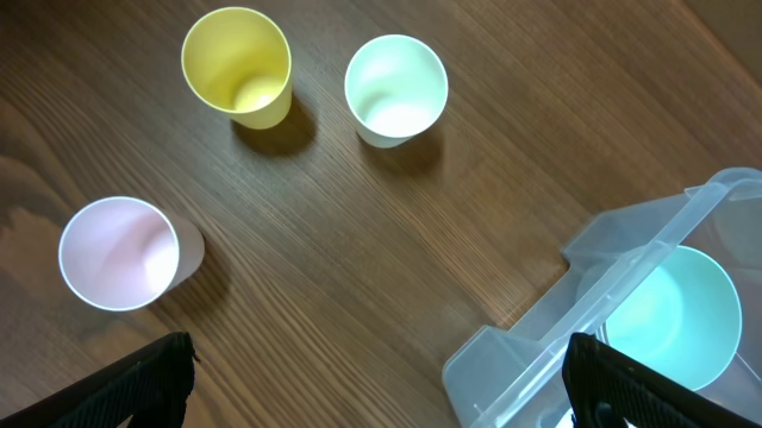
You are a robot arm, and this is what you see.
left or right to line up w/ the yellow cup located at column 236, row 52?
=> Looks like left.
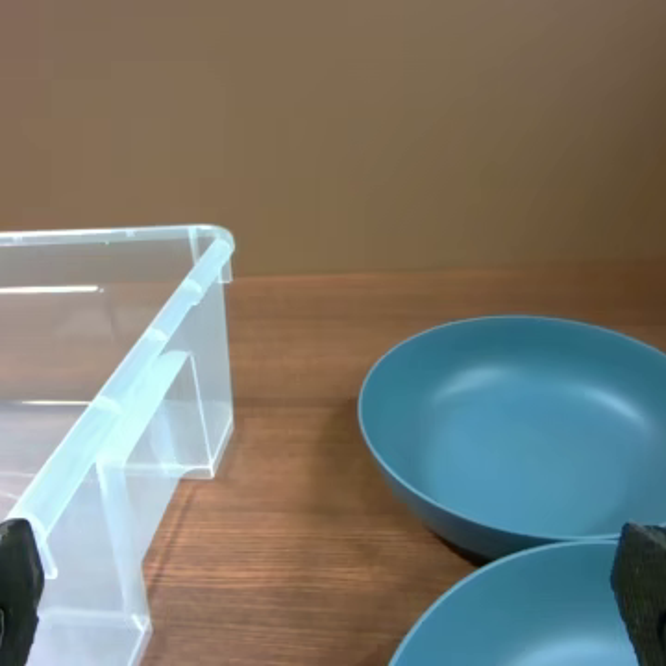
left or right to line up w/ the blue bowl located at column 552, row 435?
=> Looks like right.
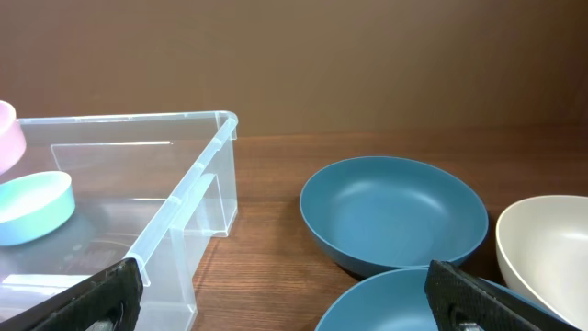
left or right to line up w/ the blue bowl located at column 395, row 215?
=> Looks like right.
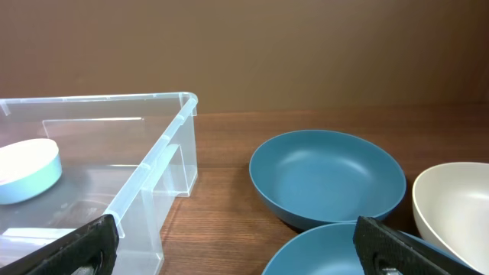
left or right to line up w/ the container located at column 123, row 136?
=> Looks like left.
